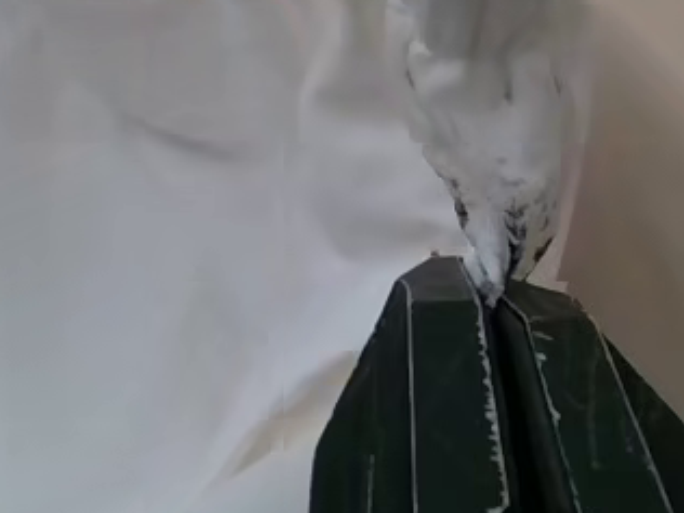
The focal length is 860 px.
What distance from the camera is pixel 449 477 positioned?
0.06 m

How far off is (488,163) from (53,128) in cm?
12.8

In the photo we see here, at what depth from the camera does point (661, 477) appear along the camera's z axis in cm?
6.2

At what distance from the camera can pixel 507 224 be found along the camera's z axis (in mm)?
82

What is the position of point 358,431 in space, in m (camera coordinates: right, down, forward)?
(0.001, 0.014, 0.067)

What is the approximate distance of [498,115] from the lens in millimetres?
83

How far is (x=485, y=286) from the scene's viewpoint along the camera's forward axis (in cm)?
8.0

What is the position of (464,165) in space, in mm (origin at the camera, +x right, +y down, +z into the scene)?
(12, -9, 84)

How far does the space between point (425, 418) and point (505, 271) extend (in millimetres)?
21

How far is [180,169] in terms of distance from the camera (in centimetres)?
16.6

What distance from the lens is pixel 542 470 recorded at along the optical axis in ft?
0.21

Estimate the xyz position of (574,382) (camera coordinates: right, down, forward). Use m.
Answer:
(0.019, 0.010, 0.068)

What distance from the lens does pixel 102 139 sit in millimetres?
178

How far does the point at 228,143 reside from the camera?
0.521 feet
